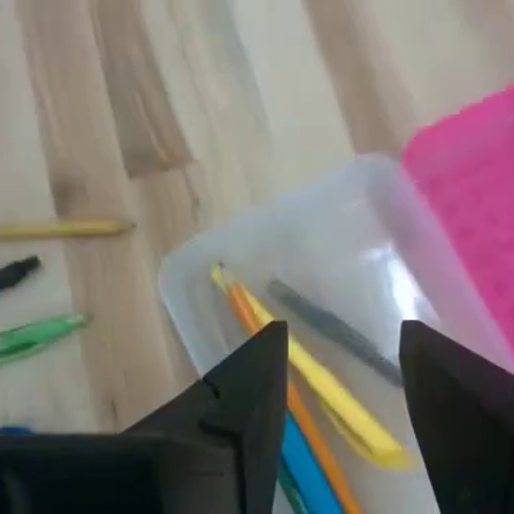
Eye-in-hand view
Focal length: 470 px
The side-to-side move that centers the gripper on the orange pencil at 311,431 is 0.006 meters left.
In my own camera frame, to point at the orange pencil at 311,431 I have to go down.
